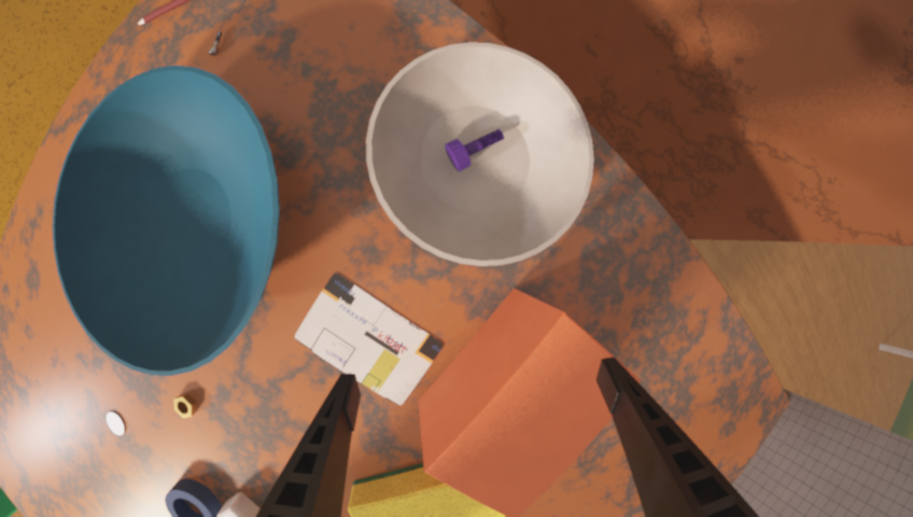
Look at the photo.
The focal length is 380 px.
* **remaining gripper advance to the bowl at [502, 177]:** 14.1 cm
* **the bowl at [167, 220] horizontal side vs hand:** Left
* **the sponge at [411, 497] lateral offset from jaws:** 3.7 cm left
